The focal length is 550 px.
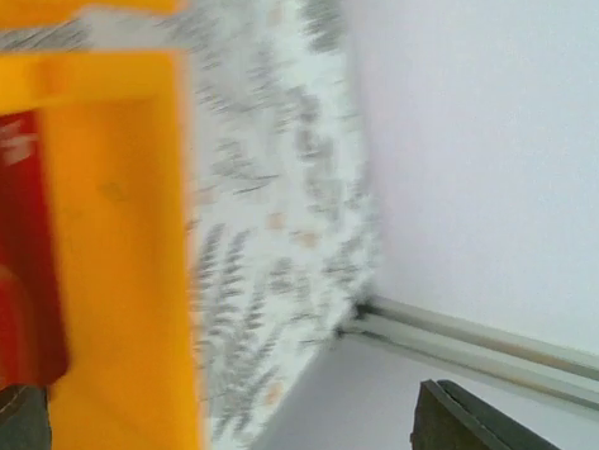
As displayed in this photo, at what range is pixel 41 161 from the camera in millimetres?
142

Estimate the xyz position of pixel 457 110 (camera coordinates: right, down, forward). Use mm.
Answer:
(90, -66, 328)

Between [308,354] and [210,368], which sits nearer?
[210,368]

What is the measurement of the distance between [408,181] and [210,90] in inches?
7.07

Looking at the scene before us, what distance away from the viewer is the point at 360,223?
389 millimetres

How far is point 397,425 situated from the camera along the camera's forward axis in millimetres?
394

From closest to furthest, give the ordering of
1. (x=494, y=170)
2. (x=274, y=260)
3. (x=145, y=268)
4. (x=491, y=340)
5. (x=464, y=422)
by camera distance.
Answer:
(x=464, y=422)
(x=145, y=268)
(x=274, y=260)
(x=494, y=170)
(x=491, y=340)

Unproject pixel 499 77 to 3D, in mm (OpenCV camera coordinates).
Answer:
(105, -78, 304)

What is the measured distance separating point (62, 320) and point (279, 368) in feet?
0.635

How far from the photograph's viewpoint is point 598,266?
1.129ft

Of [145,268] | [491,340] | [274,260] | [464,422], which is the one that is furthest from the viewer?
[491,340]

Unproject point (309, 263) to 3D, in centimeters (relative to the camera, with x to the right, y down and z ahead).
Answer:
(0.5, 2.3, 34.0)

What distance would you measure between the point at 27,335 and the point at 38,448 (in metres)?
0.071

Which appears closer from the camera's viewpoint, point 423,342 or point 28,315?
point 28,315

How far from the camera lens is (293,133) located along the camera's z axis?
30.1cm

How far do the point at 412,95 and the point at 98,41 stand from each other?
0.670ft

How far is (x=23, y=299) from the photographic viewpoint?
14.5 centimetres

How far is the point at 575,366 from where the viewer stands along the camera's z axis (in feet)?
1.275

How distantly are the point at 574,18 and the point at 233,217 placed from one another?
7.26 inches

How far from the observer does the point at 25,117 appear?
13.7 cm

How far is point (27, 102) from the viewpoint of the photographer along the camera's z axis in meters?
0.093

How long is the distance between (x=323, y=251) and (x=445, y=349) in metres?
0.143

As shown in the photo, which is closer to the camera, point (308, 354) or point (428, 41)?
point (428, 41)
